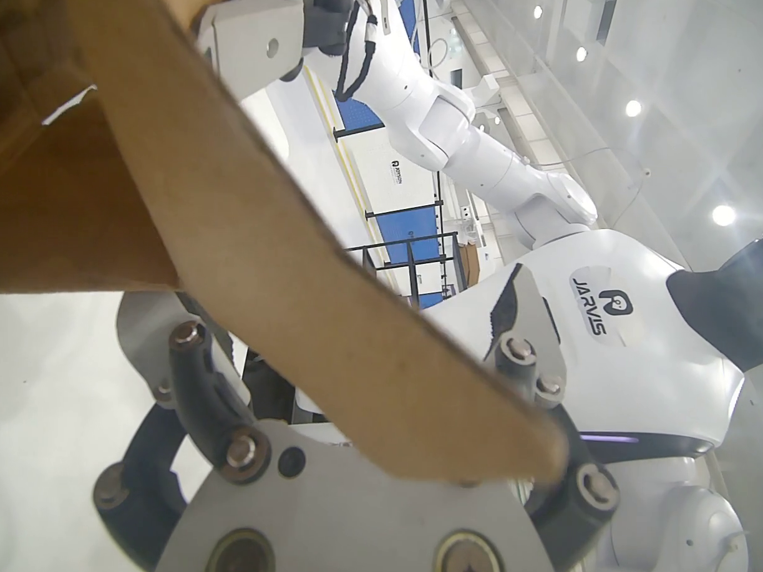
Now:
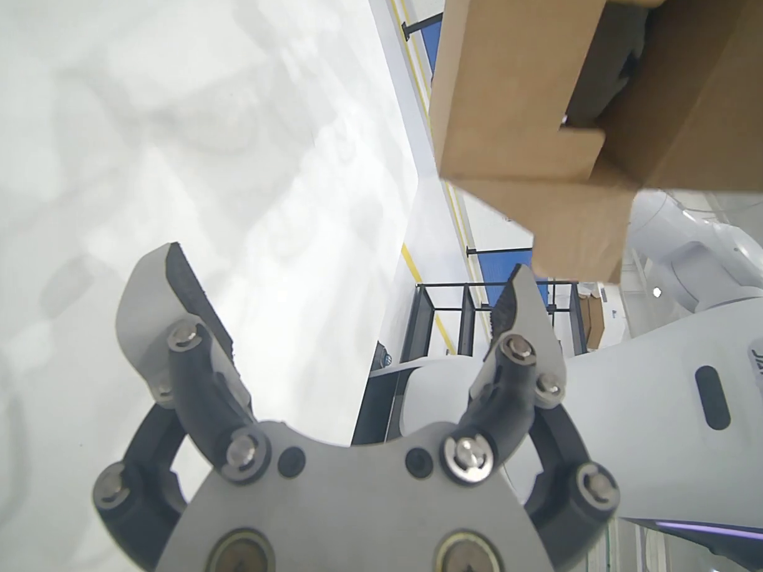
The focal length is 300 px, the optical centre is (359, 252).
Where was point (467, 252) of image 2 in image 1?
[366, 215]
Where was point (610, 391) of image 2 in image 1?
[466, 328]
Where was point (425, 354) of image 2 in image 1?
hidden
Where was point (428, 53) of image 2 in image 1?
hidden
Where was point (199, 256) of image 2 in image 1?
out of view
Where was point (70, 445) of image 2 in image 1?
out of view
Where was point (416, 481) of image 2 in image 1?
on the gripper
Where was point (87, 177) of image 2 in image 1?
out of view
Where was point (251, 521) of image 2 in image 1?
on the gripper
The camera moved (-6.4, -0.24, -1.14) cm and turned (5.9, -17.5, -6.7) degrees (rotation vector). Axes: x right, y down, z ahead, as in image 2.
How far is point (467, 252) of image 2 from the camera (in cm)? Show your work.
Match in image 1: (366, 215)
Lens distortion: small
Corrected for the turn = (366, 215) rotated by (-5.9, 17.5, 6.7) degrees = (464, 252)
Parallax in x = 464 - 467 = -3 px, too small to triangulate
Estimated depth ≈ 396.6 cm
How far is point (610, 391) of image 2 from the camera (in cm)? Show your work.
Match in image 1: (466, 328)
Lens distortion: too large to triangulate
Estimated depth ≈ 36.9 cm
